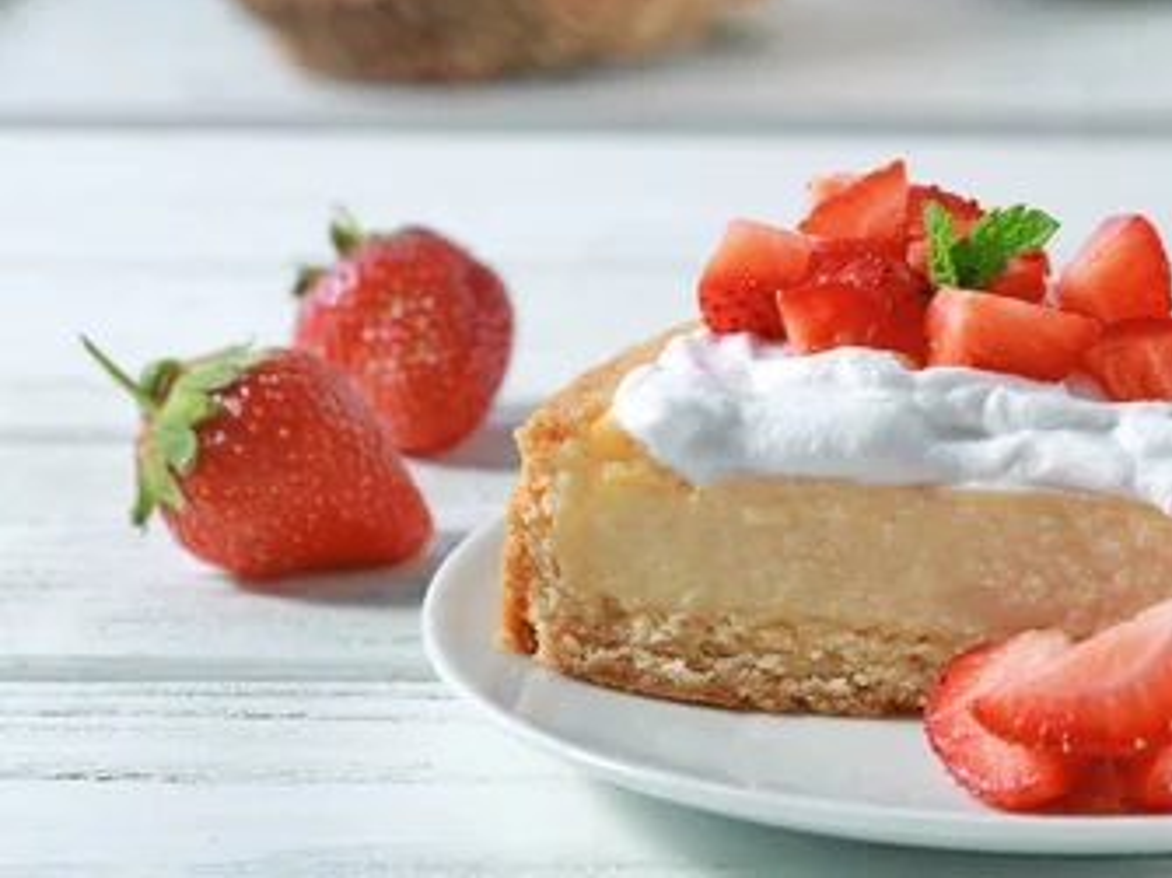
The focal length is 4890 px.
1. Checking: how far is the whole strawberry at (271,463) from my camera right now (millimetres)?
~581 millimetres.
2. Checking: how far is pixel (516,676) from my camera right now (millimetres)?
~542 millimetres.
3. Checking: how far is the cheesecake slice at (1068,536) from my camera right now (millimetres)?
~540 millimetres.
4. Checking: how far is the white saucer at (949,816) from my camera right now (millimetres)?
~493 millimetres.
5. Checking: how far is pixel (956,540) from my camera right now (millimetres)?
~542 millimetres.
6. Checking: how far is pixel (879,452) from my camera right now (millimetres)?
~541 millimetres.
